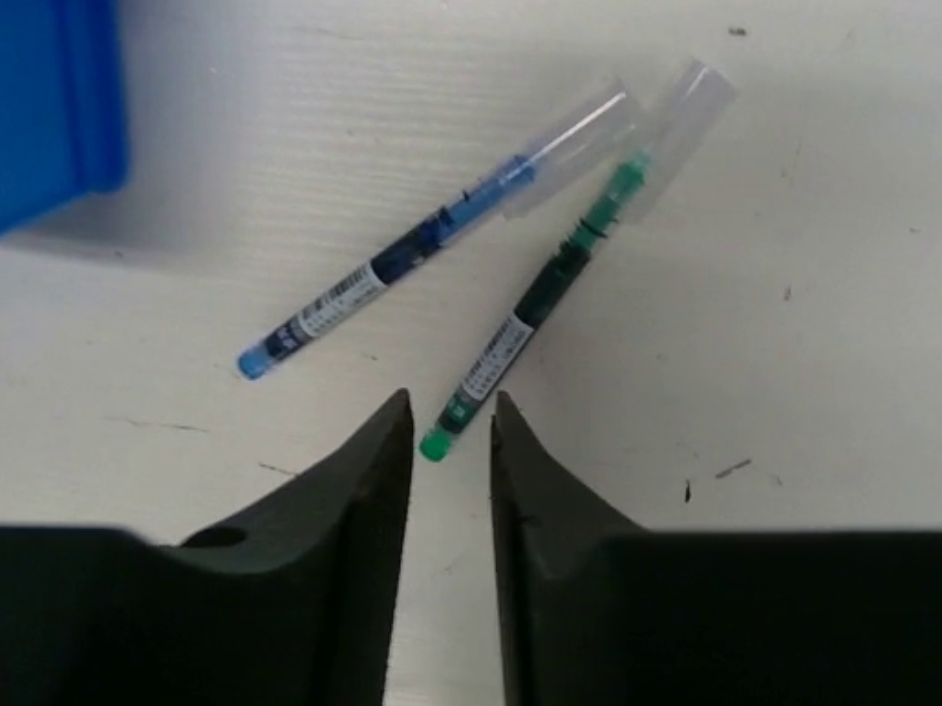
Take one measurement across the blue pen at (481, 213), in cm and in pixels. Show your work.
Physical size ≈ 14.1 cm
Edges: (261, 376), (633, 102)
Apparent size = √((633 - 261)² + (376 - 102)²) = 462 px
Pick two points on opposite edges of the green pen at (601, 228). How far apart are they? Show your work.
Physical size ≈ 14.2 cm
Edges: (430, 460), (716, 73)
Apparent size = √((716 - 430)² + (460 - 73)²) = 481 px
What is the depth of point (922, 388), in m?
0.213
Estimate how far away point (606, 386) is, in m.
0.222
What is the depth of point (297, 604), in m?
0.066
